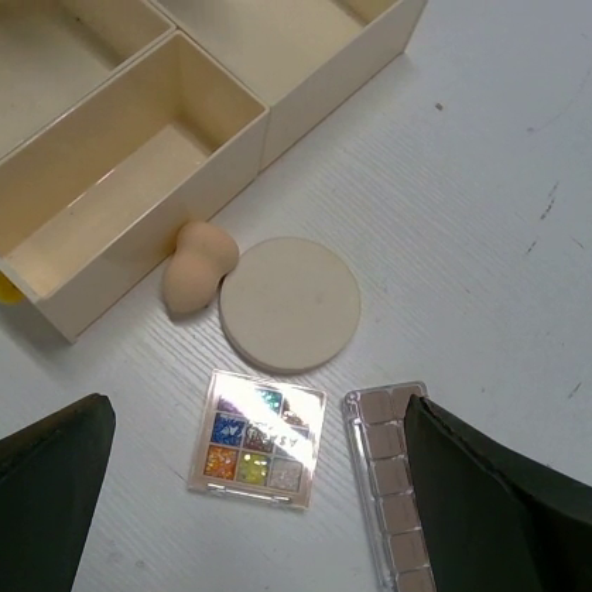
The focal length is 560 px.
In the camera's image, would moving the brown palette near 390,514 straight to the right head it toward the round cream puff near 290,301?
no
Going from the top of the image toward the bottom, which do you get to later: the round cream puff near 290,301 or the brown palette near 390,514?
the brown palette
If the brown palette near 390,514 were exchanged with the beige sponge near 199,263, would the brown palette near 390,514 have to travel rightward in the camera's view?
no
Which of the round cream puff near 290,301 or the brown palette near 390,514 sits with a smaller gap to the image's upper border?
the round cream puff
